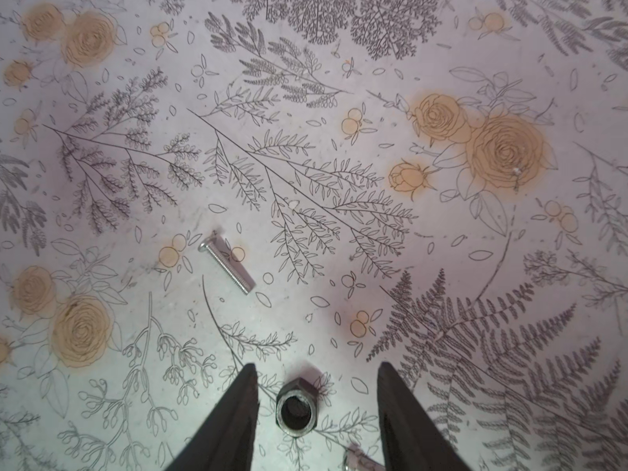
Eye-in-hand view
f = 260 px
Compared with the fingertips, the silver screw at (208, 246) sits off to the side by 0.063m left.
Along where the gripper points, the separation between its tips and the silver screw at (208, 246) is 0.067m.
